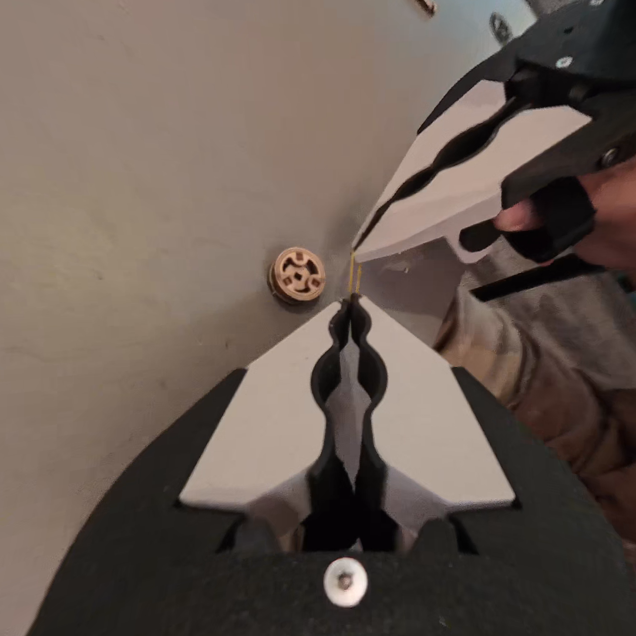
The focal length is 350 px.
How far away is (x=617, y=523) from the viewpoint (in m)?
0.203

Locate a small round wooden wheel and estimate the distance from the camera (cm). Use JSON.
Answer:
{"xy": [297, 277], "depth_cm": 17.0}

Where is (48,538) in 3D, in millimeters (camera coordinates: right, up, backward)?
(-84, -70, -116)

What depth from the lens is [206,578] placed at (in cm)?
5.0

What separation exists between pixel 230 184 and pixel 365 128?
3.82 inches

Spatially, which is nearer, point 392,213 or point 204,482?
point 204,482

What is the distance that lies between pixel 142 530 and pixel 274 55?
8.65 inches

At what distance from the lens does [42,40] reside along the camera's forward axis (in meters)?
0.149

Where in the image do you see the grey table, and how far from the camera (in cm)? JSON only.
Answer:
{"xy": [114, 146], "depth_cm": 15.2}

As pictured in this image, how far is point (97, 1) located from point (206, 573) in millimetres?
212

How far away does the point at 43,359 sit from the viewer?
0.127 m

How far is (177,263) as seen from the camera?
0.500ft

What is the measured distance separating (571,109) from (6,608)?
0.254 m

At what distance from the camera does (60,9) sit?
0.154 metres

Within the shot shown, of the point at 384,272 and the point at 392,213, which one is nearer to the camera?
the point at 392,213

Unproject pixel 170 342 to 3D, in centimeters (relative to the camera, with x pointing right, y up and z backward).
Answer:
(-5.6, -1.0, -14.5)

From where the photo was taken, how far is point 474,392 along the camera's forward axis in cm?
8.4

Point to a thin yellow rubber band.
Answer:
(358, 275)

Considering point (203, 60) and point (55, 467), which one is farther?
point (203, 60)

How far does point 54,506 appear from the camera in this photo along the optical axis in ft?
0.390
